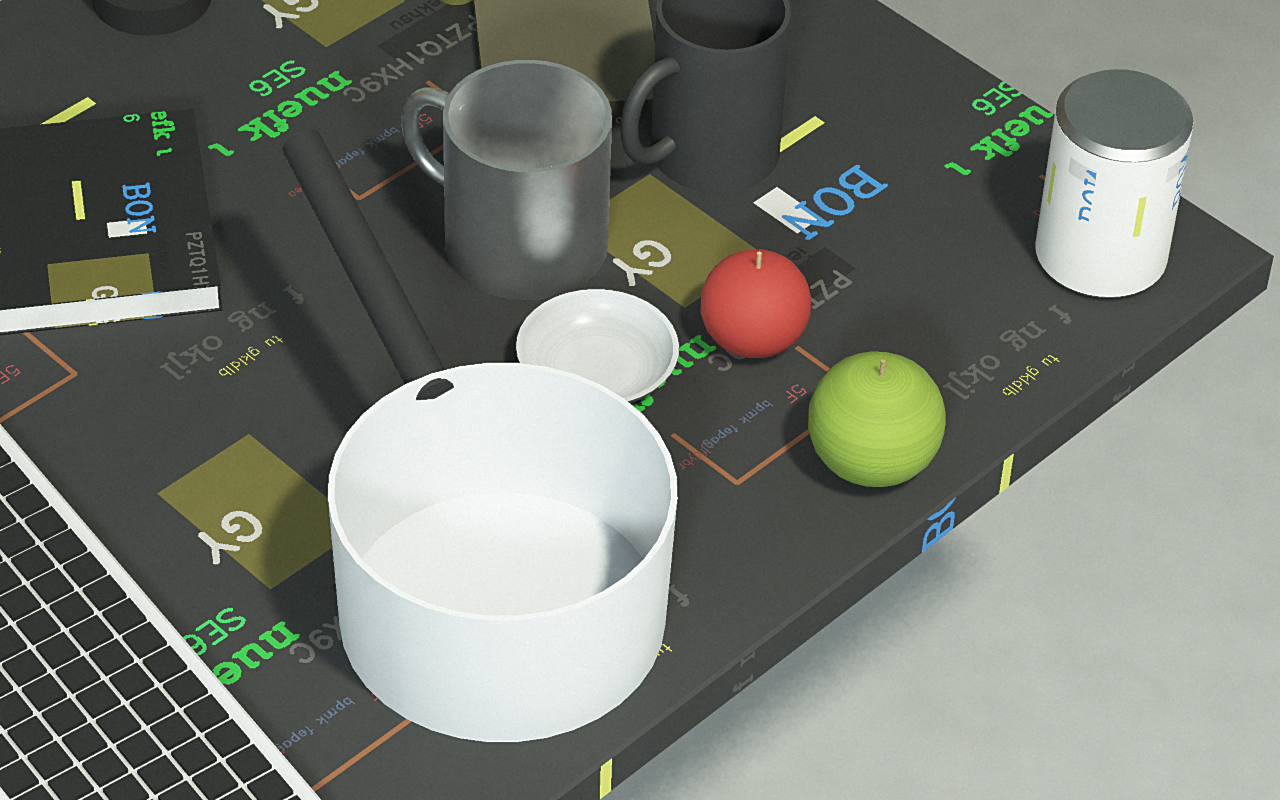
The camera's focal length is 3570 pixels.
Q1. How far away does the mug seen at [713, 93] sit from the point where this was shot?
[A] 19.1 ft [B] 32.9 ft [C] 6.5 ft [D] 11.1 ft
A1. C

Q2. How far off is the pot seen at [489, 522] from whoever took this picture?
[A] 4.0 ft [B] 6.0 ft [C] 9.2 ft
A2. B

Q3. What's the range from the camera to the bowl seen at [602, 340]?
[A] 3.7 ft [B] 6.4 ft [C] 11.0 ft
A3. B

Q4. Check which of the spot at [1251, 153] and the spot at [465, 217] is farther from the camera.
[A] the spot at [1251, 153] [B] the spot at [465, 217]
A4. A

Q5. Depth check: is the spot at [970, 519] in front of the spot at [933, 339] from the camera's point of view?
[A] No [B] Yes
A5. A

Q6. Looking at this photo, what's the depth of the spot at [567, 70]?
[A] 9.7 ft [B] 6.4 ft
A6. B

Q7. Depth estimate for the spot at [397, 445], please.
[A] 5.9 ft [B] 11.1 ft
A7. A

